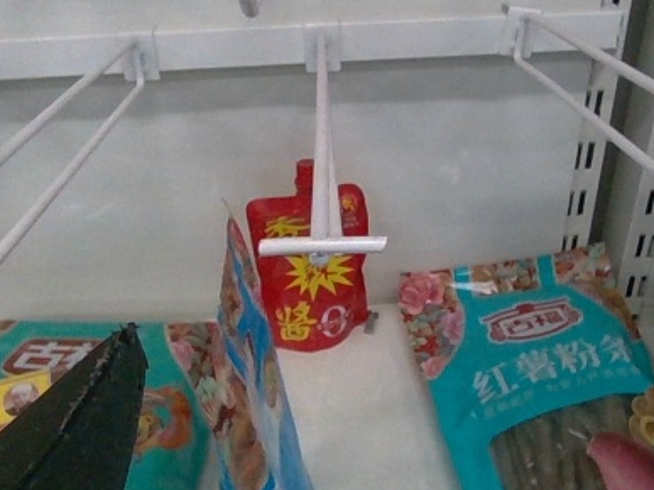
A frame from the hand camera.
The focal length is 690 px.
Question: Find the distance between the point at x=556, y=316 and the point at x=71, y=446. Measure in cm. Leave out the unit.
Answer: 52.2

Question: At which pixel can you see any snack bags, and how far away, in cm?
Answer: x=587, y=445, 44.6 centimeters

